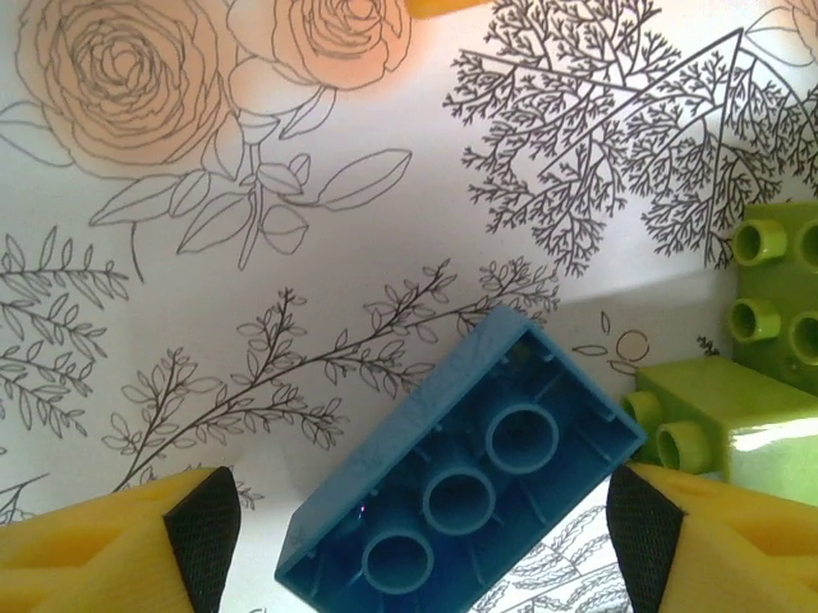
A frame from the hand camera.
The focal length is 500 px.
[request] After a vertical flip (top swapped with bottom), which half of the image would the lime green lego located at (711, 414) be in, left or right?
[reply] right
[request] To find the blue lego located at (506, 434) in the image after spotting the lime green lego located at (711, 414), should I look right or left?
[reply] left
